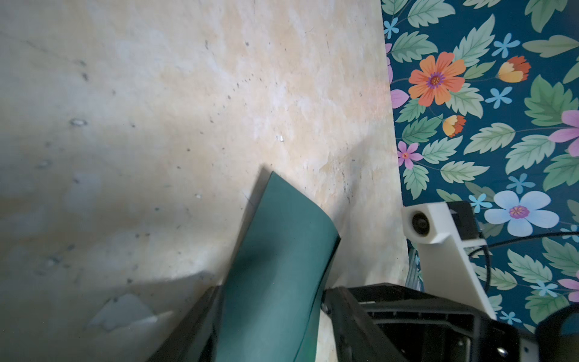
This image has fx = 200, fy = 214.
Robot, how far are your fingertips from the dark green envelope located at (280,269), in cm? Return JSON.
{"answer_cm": 2.3}
